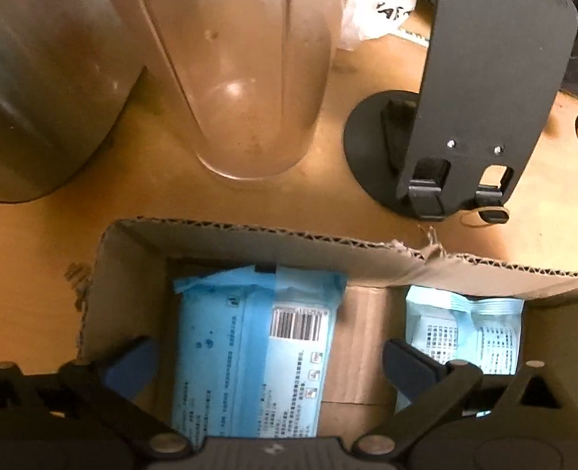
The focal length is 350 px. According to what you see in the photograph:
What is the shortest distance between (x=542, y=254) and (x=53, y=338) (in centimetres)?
32.0

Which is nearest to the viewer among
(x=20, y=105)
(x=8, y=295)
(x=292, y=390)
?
(x=20, y=105)

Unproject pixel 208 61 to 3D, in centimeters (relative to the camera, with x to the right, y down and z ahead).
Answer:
(-2.3, -5.2, 9.5)

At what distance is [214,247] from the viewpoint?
0.457 ft

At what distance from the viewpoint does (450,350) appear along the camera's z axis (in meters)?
0.15

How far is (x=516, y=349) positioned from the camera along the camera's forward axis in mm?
156

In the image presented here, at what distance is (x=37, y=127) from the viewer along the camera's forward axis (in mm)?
122

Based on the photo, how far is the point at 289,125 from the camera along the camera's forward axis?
144mm

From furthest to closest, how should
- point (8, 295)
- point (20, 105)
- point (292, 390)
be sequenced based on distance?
1. point (8, 295)
2. point (292, 390)
3. point (20, 105)

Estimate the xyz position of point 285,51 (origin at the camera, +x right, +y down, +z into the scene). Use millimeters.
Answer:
(-1, -55, 96)

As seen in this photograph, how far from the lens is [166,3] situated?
69 mm

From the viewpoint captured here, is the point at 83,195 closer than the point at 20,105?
No

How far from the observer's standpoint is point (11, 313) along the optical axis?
0.572 ft

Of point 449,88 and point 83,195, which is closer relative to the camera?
point 449,88

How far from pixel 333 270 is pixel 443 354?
0.07m

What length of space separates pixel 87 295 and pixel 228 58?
90 mm

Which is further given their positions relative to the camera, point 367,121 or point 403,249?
point 367,121

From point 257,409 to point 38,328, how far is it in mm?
145

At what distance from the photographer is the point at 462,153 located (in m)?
0.14

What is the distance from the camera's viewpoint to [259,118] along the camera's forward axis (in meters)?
0.13

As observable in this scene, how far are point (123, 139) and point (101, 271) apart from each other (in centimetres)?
12.6

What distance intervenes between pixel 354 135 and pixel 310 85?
0.09 metres

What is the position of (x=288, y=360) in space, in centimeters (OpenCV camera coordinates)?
(0.0, 5.5, 14.8)
